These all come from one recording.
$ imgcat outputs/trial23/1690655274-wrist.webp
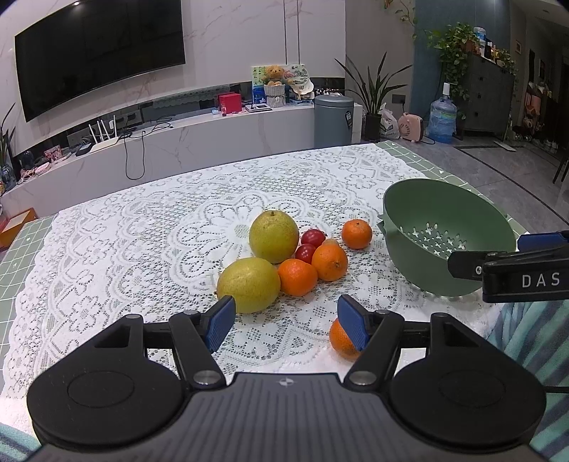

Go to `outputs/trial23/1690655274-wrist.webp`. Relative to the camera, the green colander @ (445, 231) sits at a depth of 378mm.
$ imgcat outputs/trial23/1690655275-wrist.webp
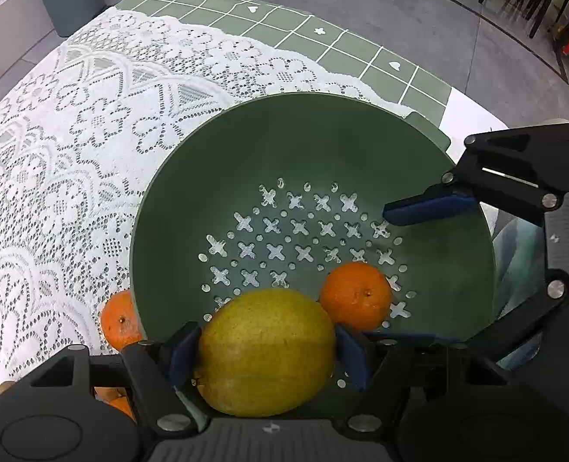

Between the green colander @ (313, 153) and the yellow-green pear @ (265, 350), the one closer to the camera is the yellow-green pear.
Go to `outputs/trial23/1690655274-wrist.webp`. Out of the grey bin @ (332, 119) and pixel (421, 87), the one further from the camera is pixel (421, 87).
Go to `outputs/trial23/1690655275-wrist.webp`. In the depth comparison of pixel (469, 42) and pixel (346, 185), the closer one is pixel (346, 185).
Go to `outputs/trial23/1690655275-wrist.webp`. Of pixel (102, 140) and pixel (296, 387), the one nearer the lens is pixel (296, 387).
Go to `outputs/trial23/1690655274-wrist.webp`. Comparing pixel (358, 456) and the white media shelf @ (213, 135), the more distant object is the white media shelf @ (213, 135).
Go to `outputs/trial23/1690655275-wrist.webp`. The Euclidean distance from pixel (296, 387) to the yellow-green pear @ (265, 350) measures 20mm.
